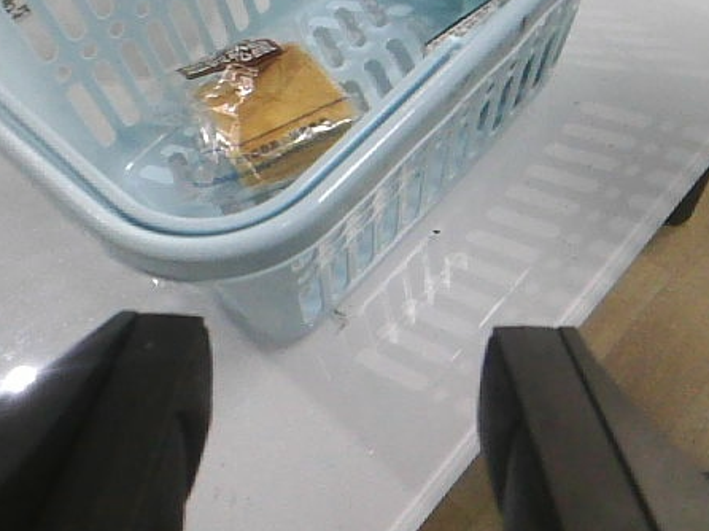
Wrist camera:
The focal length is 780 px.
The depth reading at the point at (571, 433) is 9.0 cm.
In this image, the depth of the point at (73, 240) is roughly 47.4 cm.
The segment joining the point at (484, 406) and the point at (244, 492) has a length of 31.7 cm.
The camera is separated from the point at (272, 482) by 40.9 cm.
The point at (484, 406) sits 11.5 cm from the camera.
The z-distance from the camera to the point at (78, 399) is 9.0 cm.
